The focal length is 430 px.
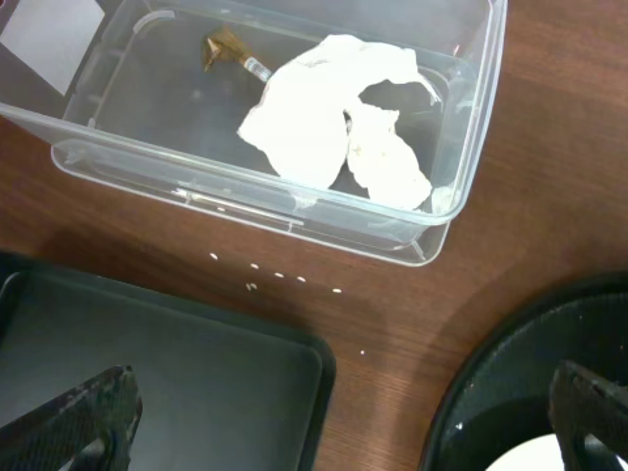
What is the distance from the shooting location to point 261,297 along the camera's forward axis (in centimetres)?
33.1

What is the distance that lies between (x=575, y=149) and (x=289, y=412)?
31.9 centimetres

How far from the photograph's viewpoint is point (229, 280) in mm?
336

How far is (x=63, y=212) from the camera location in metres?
0.359

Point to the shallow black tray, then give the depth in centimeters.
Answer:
(209, 380), 31.6 centimeters

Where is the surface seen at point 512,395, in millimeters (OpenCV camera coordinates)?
(145, 117, 298)

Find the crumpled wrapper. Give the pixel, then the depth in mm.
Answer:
(334, 118), 321 mm

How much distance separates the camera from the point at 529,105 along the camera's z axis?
36.3 cm

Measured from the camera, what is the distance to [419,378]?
30.8 centimetres

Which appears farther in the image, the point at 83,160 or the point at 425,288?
the point at 83,160

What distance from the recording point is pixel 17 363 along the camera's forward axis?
32.7 cm

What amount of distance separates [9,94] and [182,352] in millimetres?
216

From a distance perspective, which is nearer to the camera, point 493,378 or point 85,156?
point 493,378

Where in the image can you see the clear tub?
(452, 157)

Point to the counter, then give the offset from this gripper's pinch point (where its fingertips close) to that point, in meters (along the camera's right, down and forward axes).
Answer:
[609, 196], offset (0.241, -0.067, 0.241)

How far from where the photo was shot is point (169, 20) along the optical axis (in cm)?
40.2

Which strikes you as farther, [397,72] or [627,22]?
[627,22]

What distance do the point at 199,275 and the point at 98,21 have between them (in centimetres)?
23.5

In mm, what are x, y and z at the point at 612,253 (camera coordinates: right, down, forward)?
(243, 14, 324)

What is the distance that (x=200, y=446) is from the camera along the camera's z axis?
30.5 centimetres

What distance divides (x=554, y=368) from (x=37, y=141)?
45.6cm
